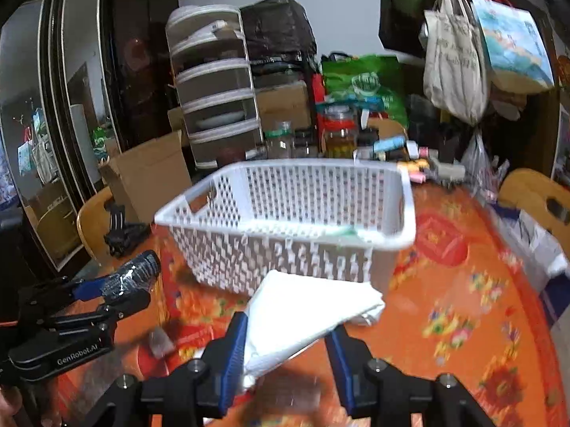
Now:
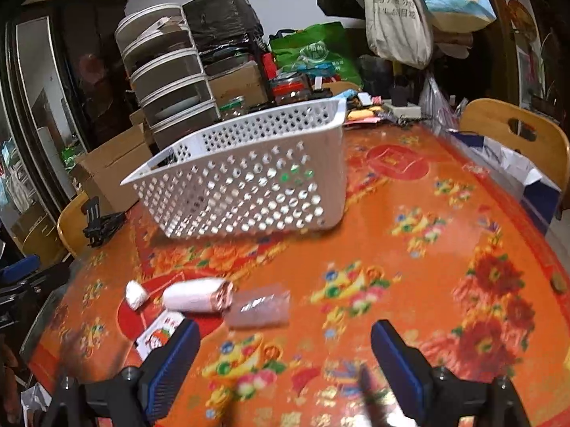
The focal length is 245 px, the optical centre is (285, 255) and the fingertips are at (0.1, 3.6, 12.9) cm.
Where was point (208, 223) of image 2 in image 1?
[245, 282]
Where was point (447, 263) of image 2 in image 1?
[464, 373]
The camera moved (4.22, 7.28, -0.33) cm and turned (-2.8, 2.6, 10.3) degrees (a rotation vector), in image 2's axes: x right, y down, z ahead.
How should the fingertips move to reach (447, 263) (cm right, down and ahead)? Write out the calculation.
Same point in image 1: (464, 373)
Lens distortion: too large to triangulate
Depth by eye ≈ 20.1 cm
Right of the camera ≈ 15.8 cm
Down from the camera ≈ 0.8 cm
From the fingertips = (right, down, depth) - fingertips = (15.8, 0.8, 20.1) - (0.1, 3.6, 12.9) = (15.7, -2.8, 7.2) cm
Would the fingertips close on that exact spot? no
